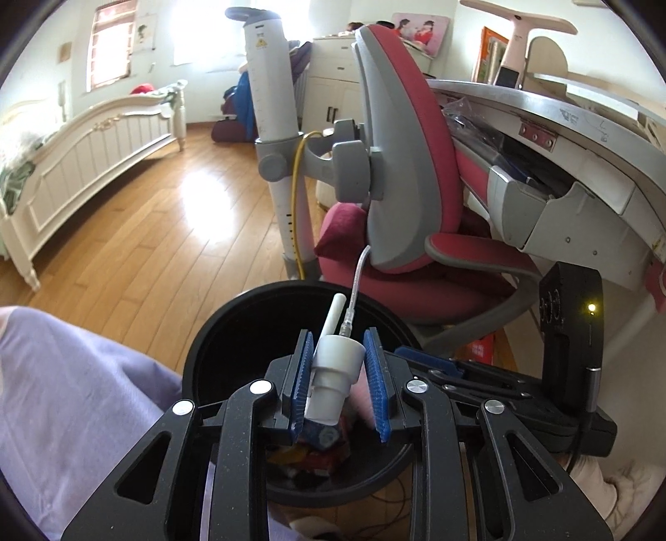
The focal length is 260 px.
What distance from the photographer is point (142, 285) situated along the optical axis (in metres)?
0.804

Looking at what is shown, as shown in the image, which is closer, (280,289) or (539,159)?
(539,159)

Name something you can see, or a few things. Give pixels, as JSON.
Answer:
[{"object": "thin clear tube", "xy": [335, 366]}]

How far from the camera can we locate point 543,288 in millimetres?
147

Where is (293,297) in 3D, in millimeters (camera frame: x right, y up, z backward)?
(-54, -26, -336)

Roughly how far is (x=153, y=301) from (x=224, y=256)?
0.348 m

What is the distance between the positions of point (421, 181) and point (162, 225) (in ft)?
4.189

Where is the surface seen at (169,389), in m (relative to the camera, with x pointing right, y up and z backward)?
(-0.167, -0.113, -0.202)

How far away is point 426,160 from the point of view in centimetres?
24.3

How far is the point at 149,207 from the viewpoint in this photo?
3.878ft

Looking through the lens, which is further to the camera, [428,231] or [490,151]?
[428,231]

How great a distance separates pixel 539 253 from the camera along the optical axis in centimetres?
16.9

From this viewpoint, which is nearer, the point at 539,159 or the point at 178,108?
the point at 539,159

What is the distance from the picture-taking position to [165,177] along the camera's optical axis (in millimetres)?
1468

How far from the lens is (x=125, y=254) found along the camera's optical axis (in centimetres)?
89.9

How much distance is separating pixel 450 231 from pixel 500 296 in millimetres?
176

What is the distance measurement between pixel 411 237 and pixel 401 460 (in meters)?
0.262

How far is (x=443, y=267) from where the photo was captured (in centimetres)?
39.2
